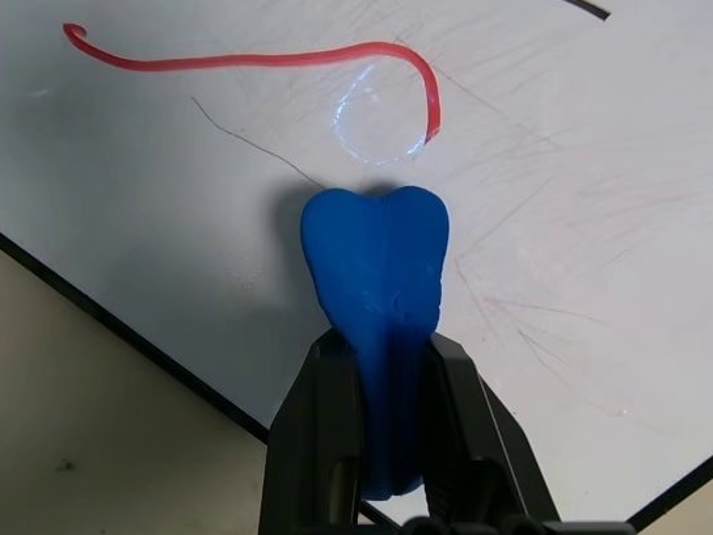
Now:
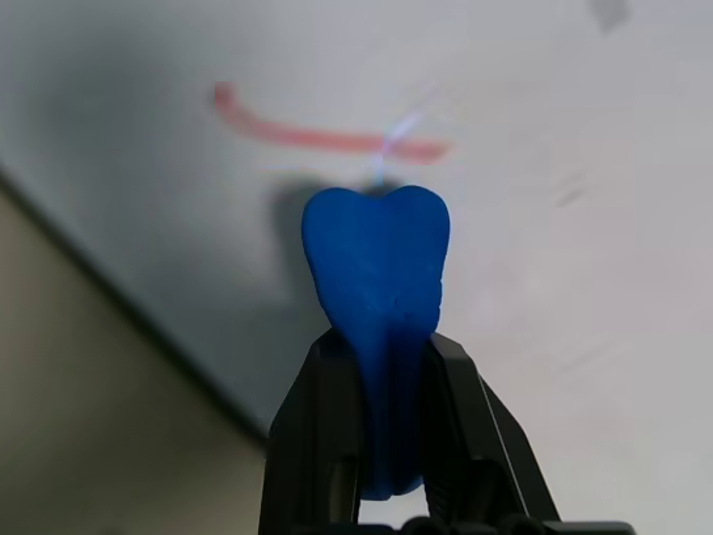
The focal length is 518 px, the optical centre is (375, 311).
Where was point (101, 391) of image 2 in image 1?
[57, 377]
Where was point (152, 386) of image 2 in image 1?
[105, 365]
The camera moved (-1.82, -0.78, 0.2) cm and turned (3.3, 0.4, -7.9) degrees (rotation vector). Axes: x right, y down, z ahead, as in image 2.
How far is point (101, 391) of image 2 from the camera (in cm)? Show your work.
Same point in image 1: (57, 377)
Lens distortion: small
Corrected for the turn = (57, 377) rotated by (-3.3, -0.4, 7.9) degrees = (42, 363)
Shift in x = 42 - 101 = -59 px
Pixels from centre = 42 - 375 = -333 px
Depth = (focal length * move right - pixels from centre * move ahead) / shift = (518 * (-1.82) - (-333) * 0.2) / (-59) = (-942.76 - (-66.6)) / (-59) = -876.16 / (-59) = 14.9 cm
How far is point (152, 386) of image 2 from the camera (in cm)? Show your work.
Same point in image 1: (105, 365)
Lens distortion: small
Corrected for the turn = (105, 365) rotated by (-3.3, -0.4, 7.9) degrees = (92, 357)
Shift in x = 92 - 152 = -60 px
Pixels from centre = 92 - 375 = -283 px
Depth = (focal length * move right - pixels from centre * move ahead) / shift = (518 * (-1.82) - (-283) * 0.2) / (-60) = (-942.76 - (-56.6)) / (-60) = -886.16 / (-60) = 14.8 cm
